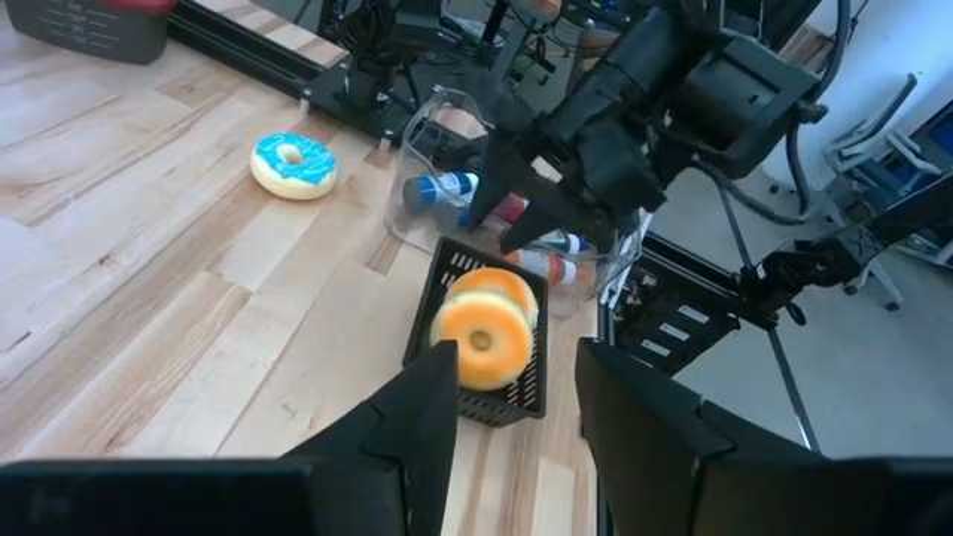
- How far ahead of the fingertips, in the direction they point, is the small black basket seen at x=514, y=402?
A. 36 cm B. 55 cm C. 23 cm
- C. 23 cm
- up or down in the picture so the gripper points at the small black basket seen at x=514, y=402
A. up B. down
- B. down
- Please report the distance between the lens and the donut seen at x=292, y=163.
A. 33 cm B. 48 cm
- B. 48 cm
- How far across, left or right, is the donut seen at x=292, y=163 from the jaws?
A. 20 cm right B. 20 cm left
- B. 20 cm left
